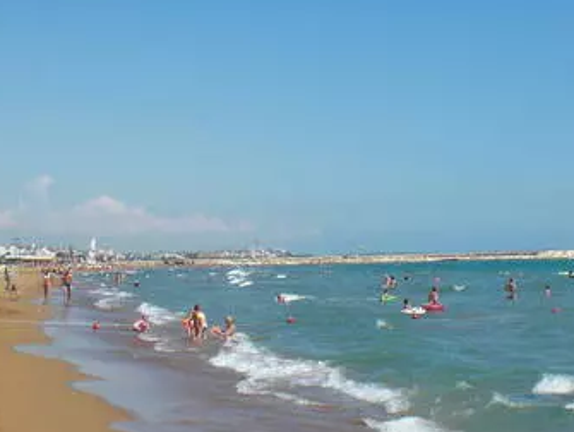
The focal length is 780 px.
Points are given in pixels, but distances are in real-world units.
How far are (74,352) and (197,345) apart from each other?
14.9 ft

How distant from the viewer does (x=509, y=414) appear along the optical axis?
46.1 ft

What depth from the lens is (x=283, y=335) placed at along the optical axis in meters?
30.6

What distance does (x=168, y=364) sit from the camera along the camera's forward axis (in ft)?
72.6

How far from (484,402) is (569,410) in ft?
5.80

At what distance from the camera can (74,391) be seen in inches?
653

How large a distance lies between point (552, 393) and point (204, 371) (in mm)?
9078

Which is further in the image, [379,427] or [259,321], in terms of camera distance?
[259,321]

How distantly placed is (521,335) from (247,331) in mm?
11073

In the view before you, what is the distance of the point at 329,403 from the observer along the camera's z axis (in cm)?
1577

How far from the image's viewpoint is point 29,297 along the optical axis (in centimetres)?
5608

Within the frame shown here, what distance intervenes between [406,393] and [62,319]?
25.1 m

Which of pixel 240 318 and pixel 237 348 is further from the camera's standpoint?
pixel 240 318

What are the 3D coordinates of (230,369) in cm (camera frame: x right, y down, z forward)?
(-155, 422, 2123)

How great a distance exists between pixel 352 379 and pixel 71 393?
6.62 metres

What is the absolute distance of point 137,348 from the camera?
85.5ft

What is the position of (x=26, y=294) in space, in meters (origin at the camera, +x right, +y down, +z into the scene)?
(-20.09, 6.10, 60.69)

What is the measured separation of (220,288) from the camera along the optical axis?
251 ft

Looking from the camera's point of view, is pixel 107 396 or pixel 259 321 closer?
pixel 107 396

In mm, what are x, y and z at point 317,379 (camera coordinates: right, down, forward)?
(760, 4048, 19053)

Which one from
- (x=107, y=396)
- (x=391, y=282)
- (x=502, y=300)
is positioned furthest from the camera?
(x=391, y=282)

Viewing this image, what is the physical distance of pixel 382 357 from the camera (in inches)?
879

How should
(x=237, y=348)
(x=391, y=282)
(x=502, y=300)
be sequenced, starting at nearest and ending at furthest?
(x=237, y=348) → (x=502, y=300) → (x=391, y=282)
